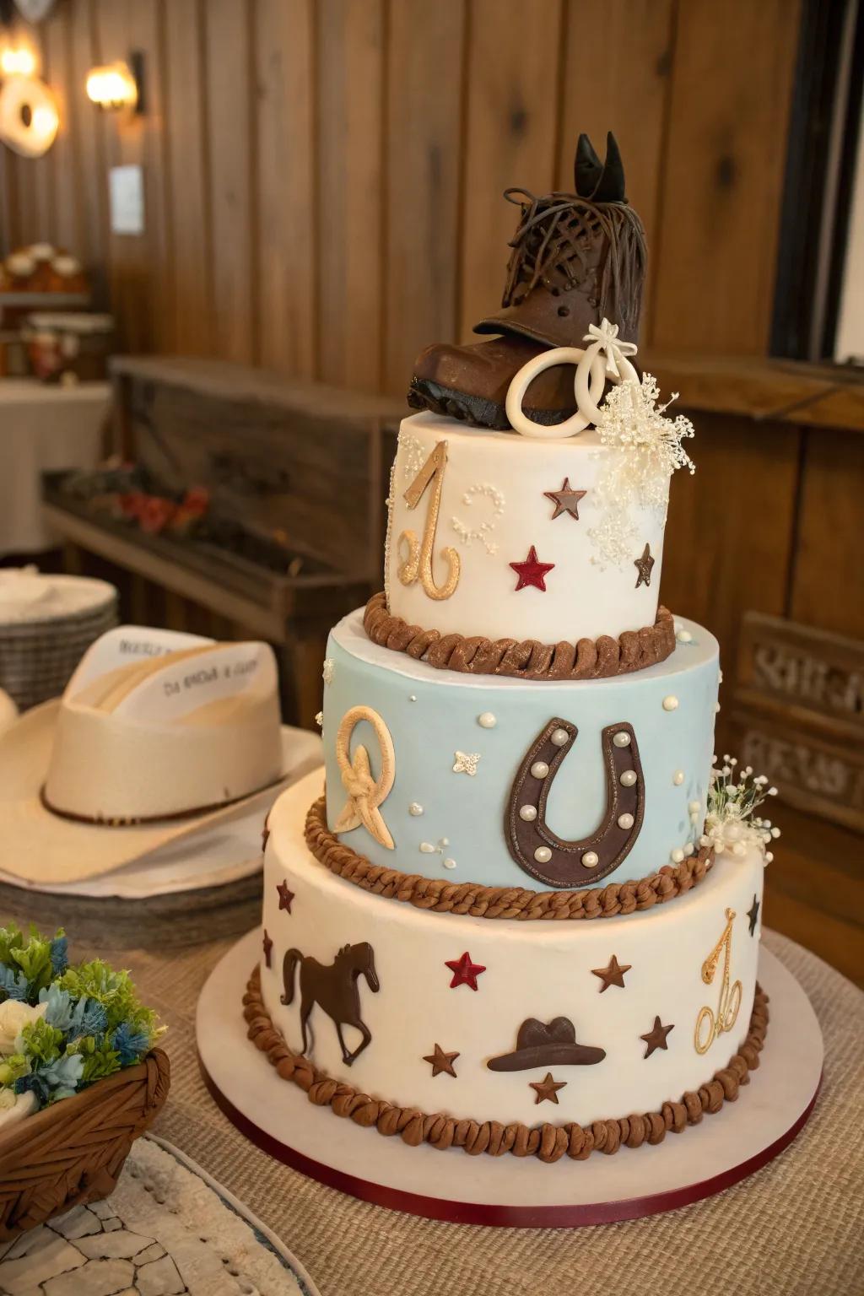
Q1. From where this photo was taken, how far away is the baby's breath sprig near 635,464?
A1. 960 mm.

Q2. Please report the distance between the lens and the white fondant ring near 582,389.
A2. 955 mm.

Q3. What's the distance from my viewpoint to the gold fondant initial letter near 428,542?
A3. 982 mm.

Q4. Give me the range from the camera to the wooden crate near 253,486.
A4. 2211 mm.

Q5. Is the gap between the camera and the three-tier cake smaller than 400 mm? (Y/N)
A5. N.

